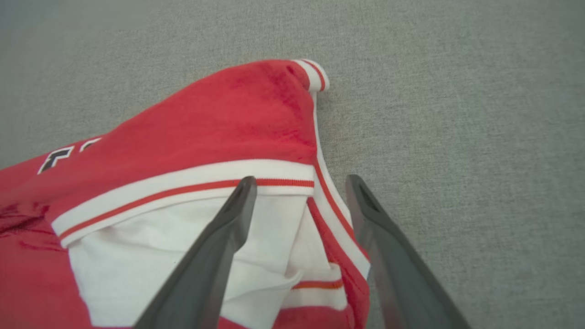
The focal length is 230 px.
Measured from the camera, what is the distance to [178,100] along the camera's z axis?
0.425ft

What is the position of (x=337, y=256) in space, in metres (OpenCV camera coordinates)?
(0.023, 0.048, 0.115)

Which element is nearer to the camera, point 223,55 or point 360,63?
point 360,63

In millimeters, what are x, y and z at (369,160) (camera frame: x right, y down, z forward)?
(47, -2, 135)

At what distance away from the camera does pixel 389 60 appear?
15.6 cm

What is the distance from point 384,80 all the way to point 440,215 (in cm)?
9.1

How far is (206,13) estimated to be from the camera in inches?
8.07

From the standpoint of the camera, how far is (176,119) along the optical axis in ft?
0.42

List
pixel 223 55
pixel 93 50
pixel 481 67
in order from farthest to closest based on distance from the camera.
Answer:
pixel 93 50
pixel 223 55
pixel 481 67

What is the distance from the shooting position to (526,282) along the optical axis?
0.348 feet

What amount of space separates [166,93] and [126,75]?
5.3 cm

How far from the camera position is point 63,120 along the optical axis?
0.613 ft

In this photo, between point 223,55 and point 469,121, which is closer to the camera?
point 469,121

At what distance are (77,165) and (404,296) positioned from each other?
178 mm

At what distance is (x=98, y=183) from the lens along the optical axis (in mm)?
127

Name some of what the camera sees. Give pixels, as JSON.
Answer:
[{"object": "loose white panel", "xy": [160, 238]}]

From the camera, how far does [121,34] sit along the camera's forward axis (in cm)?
21.6

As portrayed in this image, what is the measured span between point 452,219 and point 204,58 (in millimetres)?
206
